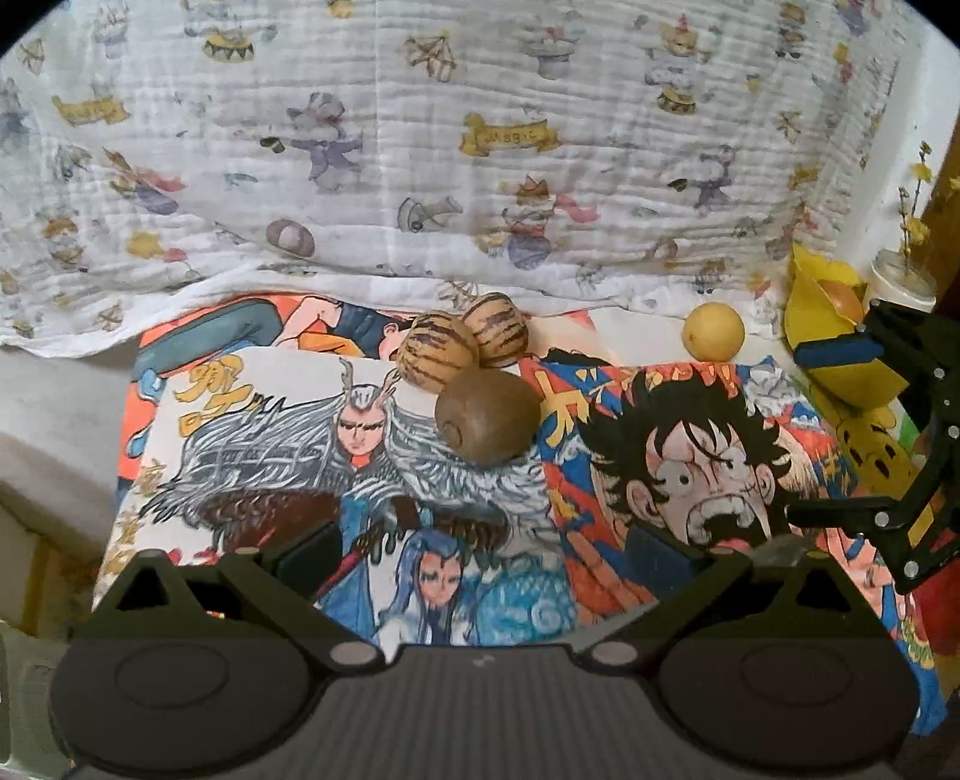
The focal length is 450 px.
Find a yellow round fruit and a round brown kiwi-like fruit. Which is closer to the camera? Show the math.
Yellow round fruit: at (713, 330), depth ≈ 34.3 cm
Round brown kiwi-like fruit: at (488, 417), depth ≈ 24.2 cm
Compare the depths: 24.2 < 34.3
Answer: round brown kiwi-like fruit
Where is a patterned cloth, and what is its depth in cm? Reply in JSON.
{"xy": [480, 150], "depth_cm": 26.4}
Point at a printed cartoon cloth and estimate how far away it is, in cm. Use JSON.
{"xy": [252, 444], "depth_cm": 23.9}
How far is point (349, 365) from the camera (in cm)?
29.4
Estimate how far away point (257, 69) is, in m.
0.19
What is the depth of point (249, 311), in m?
0.29
